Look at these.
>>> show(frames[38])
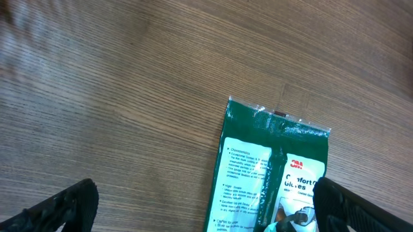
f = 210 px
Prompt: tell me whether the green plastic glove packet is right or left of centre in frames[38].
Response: right

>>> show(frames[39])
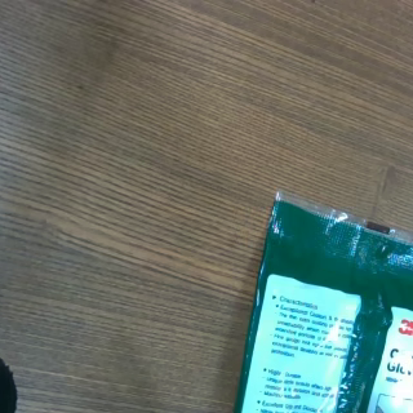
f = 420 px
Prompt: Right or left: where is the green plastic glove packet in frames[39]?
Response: right

